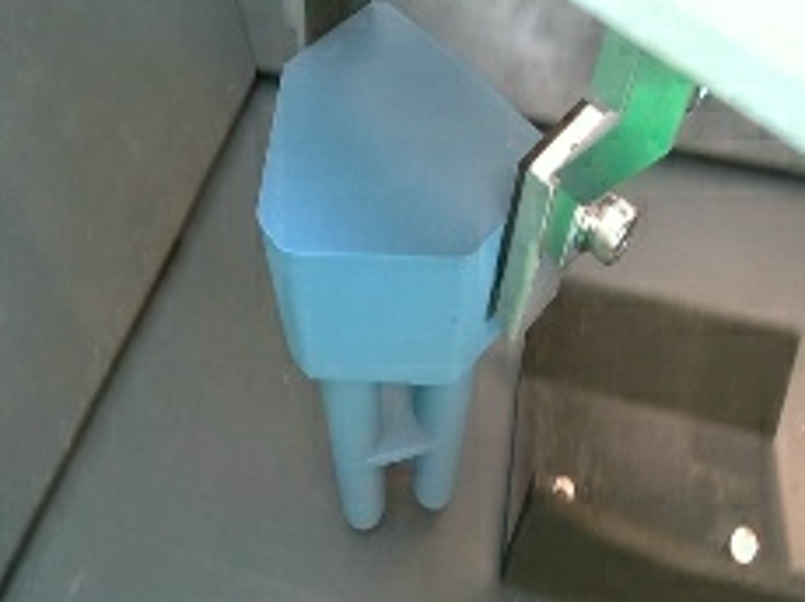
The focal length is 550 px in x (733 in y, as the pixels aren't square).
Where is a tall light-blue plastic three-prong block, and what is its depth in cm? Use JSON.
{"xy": [390, 169], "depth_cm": 14.9}
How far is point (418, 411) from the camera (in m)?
0.224
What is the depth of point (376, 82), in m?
0.164
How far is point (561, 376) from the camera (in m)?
0.271
